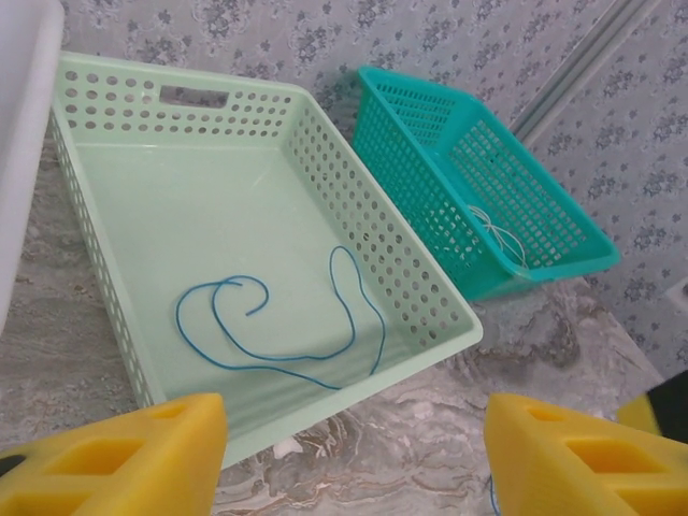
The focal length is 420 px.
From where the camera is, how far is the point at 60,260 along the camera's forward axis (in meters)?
0.308

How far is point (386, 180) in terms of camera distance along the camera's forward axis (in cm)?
53.7

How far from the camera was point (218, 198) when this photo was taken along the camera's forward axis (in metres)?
0.419

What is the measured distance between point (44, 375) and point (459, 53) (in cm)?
64.7

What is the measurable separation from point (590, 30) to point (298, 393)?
76.1 centimetres

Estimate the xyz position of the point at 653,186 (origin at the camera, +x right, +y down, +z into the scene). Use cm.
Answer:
(48.6, -11.5, 66.8)

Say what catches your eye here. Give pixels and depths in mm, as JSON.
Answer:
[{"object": "pale green perforated plastic basket", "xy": [430, 290], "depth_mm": 379}]

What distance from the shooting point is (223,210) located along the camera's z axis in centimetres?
41.1

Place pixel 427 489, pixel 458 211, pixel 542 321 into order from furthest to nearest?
pixel 542 321, pixel 458 211, pixel 427 489

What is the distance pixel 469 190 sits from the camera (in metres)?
0.681

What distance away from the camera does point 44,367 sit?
0.260m

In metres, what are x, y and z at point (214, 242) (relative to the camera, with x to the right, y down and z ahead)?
(-0.122, -0.015, 0.381)

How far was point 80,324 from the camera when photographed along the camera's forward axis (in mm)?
286

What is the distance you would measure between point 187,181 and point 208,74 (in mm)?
104

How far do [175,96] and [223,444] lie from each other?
39.7 cm

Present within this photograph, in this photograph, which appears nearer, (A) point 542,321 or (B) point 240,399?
(B) point 240,399

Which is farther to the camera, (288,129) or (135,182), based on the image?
(288,129)

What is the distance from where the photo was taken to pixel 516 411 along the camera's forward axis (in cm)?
8.0
